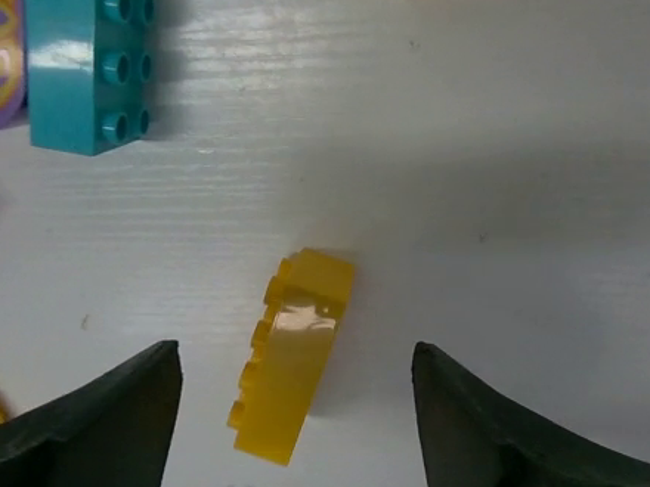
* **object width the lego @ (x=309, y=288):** 0.9 inches
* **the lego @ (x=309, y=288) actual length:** 2.7 inches
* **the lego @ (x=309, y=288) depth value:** 6.7 inches
